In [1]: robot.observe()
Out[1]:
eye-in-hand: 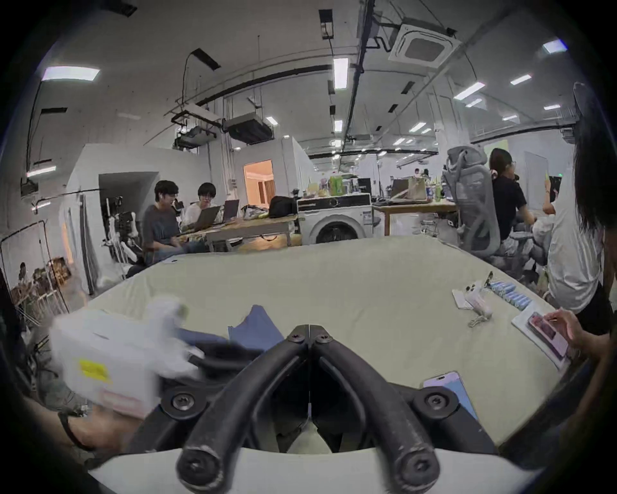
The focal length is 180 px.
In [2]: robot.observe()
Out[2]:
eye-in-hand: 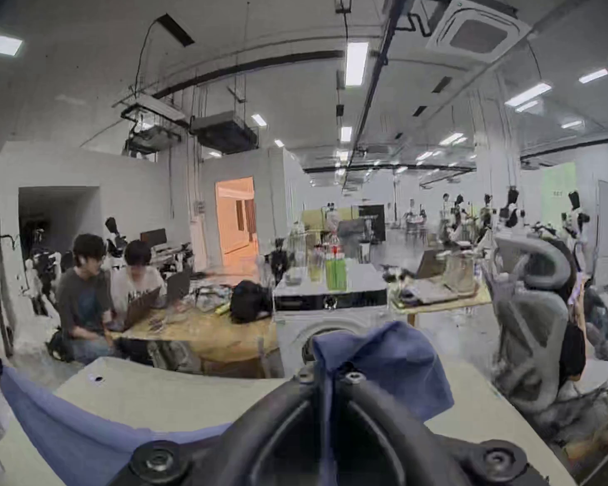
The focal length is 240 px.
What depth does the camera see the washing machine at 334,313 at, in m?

1.14 metres.

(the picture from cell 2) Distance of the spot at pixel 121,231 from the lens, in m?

4.14 metres.

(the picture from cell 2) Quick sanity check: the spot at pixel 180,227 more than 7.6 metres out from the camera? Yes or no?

No.

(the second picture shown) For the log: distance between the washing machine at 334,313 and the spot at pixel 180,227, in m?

5.68 metres.

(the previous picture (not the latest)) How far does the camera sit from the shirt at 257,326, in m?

0.41 metres.

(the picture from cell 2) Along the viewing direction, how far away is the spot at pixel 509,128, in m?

4.11 metres.

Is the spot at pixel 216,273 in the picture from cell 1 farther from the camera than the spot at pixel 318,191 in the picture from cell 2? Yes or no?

No.

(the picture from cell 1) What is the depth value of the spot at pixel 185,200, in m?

4.65 metres.

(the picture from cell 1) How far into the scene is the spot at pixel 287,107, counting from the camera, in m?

6.28 metres.

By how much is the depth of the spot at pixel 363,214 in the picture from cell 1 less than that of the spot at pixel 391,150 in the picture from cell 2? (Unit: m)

6.42 metres.

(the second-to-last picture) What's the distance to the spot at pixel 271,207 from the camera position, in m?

1.42 metres.

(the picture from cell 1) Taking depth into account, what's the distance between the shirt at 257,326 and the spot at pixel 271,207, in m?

1.15 metres.

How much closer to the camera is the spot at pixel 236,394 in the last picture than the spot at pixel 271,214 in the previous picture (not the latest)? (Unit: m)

0.62 metres.

